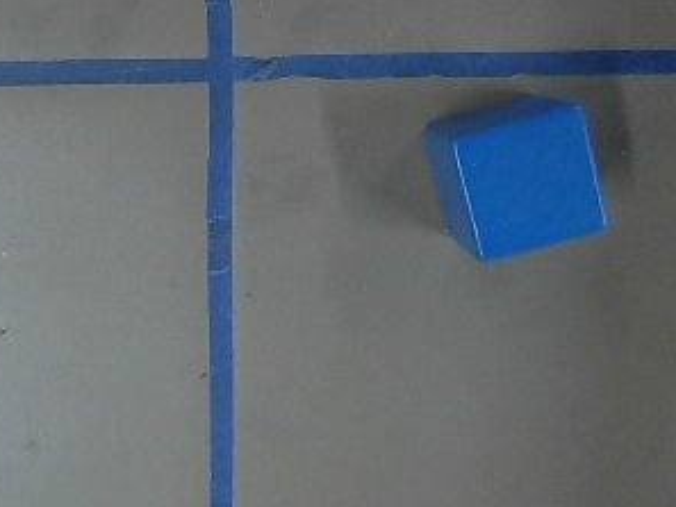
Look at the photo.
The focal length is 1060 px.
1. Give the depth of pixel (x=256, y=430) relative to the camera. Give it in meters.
The camera is 0.462 meters from pixel (x=256, y=430).
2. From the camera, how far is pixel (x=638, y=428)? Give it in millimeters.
About 485 millimeters.
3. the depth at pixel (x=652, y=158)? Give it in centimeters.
It's about 45.9 centimeters away.
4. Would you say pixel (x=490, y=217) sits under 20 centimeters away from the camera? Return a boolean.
False
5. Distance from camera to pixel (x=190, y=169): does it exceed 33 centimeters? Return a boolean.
True
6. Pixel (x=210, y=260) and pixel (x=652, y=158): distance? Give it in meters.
They're about 0.187 meters apart.
